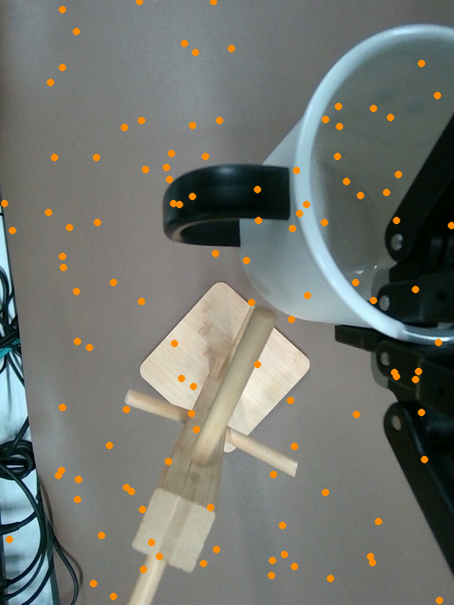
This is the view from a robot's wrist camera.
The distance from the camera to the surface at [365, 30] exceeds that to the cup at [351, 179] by twenty-eight centimetres.
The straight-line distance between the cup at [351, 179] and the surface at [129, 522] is fifty centimetres.
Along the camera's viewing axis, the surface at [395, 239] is eleven centimetres out.
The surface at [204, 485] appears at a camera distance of fifteen centimetres.
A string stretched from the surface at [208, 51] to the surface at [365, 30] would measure twenty centimetres.
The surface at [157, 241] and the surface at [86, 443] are twenty-eight centimetres apart.
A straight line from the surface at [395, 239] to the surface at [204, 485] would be twelve centimetres long.
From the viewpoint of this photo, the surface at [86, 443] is forty-eight centimetres away.
